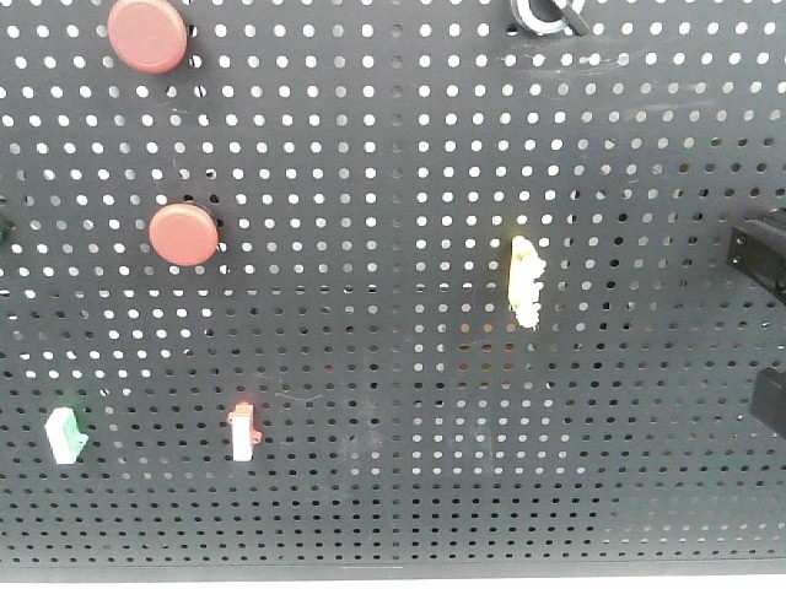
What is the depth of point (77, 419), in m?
0.434
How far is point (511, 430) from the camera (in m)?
0.451
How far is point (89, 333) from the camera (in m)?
0.409
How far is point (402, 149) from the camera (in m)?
0.360
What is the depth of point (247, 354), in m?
0.418
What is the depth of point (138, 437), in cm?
45.0
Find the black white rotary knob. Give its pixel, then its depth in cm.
(534, 23), 31.8 cm
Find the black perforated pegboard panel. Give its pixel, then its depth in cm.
(371, 173), 36.6 cm
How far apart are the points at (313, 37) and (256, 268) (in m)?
0.144
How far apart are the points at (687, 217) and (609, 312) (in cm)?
7.8
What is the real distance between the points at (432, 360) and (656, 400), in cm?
16.8
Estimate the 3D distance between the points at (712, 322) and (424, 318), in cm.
19.9
